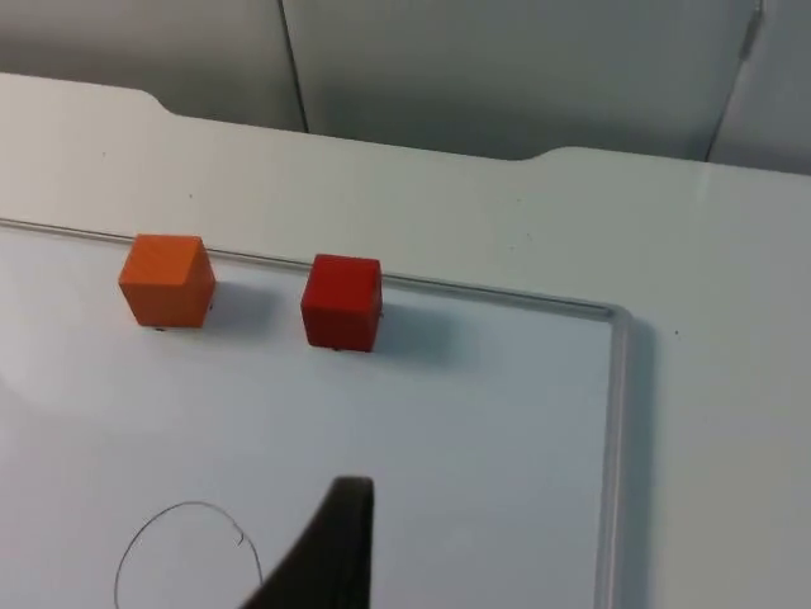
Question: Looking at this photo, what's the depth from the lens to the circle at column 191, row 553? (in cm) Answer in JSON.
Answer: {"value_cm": 49}

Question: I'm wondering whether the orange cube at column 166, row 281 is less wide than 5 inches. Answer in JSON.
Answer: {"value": true}

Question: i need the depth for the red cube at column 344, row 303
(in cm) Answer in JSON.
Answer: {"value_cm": 54}

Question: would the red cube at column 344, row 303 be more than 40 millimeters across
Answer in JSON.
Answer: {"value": true}

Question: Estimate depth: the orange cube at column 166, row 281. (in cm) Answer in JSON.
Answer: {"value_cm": 55}

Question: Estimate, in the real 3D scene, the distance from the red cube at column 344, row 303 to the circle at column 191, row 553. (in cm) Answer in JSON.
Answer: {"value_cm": 19}

